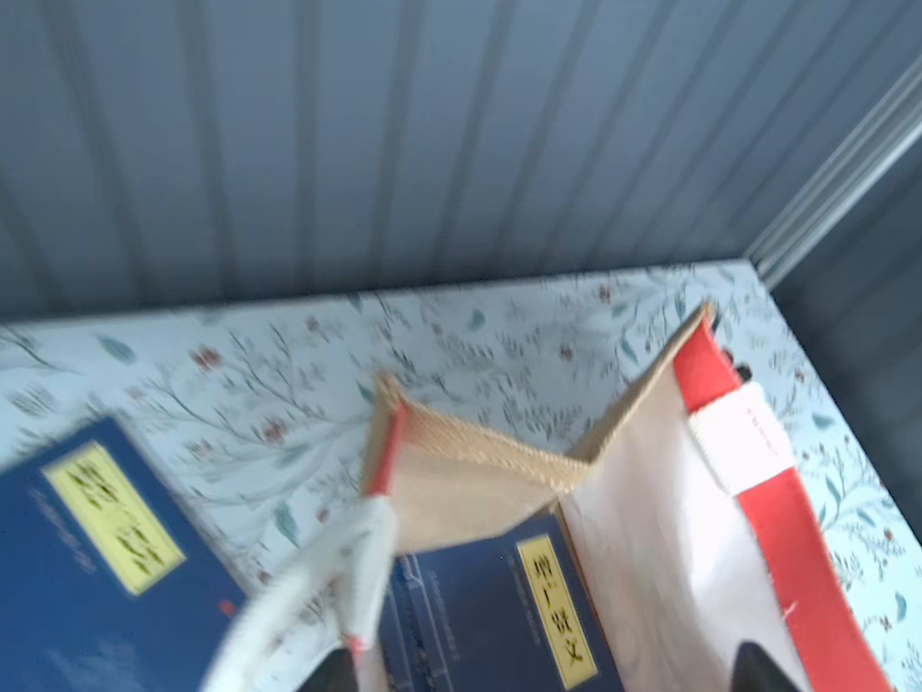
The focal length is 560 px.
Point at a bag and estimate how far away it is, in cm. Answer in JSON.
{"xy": [676, 492], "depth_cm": 26.8}
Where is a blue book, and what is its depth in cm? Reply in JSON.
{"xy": [55, 596], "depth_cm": 31.7}
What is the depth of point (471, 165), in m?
0.436
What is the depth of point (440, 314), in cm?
51.3
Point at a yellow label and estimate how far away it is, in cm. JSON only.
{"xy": [100, 495], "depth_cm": 34.8}
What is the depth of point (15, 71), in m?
0.283
